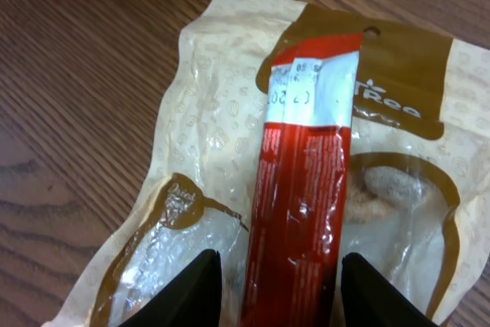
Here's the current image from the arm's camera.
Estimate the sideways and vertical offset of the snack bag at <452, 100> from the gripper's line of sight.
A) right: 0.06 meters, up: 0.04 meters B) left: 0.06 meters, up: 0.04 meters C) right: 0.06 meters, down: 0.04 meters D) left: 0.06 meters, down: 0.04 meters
A) right: 0.06 meters, up: 0.04 meters
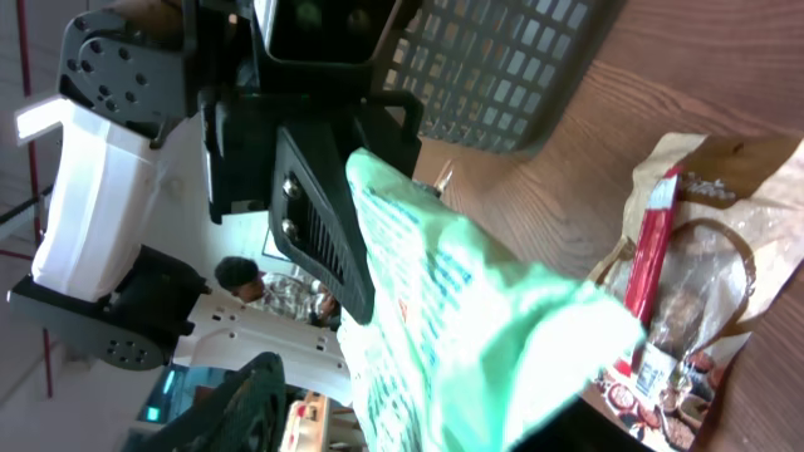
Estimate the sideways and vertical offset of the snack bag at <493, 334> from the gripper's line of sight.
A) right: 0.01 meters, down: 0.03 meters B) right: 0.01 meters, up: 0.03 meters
B) right: 0.01 meters, up: 0.03 meters
